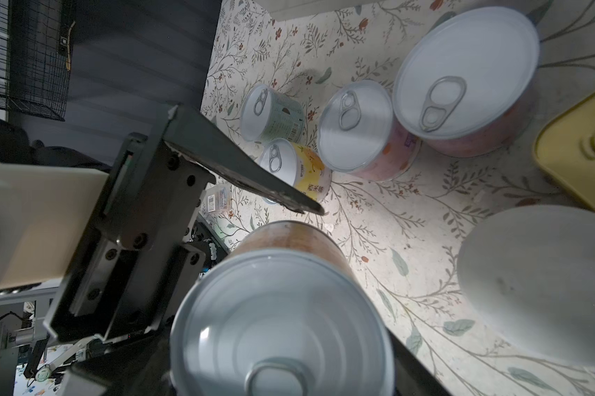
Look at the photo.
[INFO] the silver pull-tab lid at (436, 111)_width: 0.8 inches.
